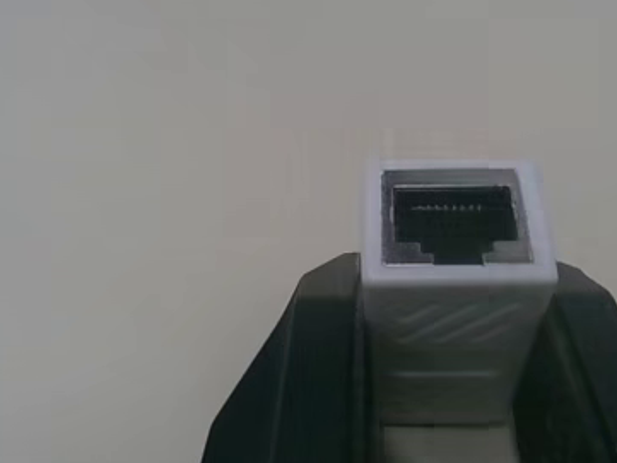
(1) Is the white coupler at (453,257) more than 20 cm from where the picture was taken? Answer "none" if you can't see it.
Solution: Nope
